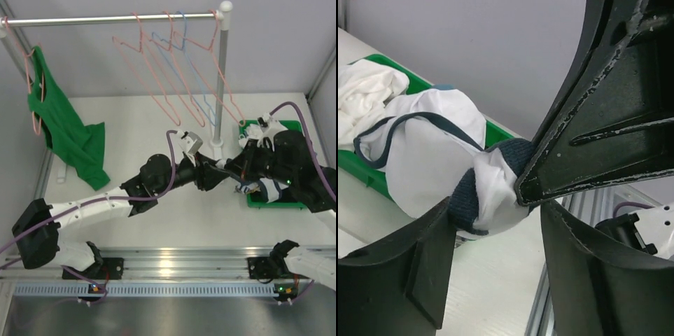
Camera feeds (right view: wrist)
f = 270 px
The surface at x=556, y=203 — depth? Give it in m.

About 0.130 m

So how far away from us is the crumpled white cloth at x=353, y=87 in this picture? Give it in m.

About 0.413 m

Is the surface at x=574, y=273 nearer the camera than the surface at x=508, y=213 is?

Yep

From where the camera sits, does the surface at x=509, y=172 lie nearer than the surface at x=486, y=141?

Yep

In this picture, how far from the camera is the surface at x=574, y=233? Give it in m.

About 0.093 m

